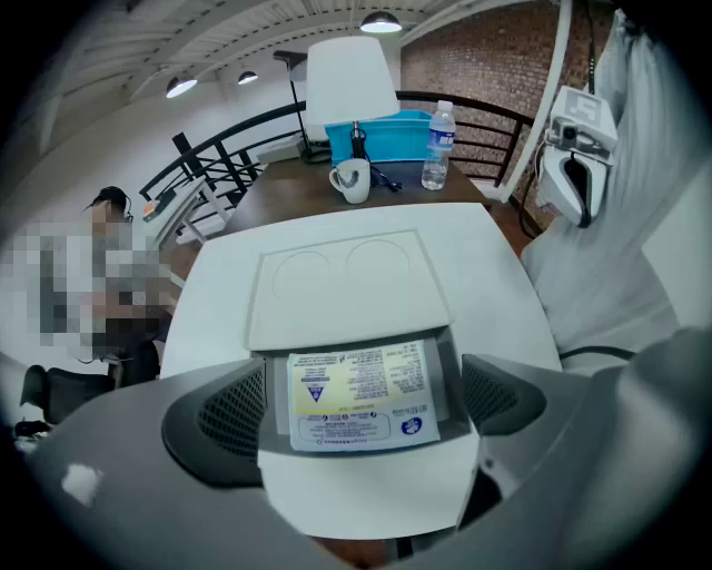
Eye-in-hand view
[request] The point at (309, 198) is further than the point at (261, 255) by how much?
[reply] 0.202 m
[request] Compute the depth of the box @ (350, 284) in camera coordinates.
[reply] 0.186 m
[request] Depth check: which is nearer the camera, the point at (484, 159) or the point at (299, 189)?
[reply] the point at (299, 189)
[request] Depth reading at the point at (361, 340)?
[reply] 0.158 m
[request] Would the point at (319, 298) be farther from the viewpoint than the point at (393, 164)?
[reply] no
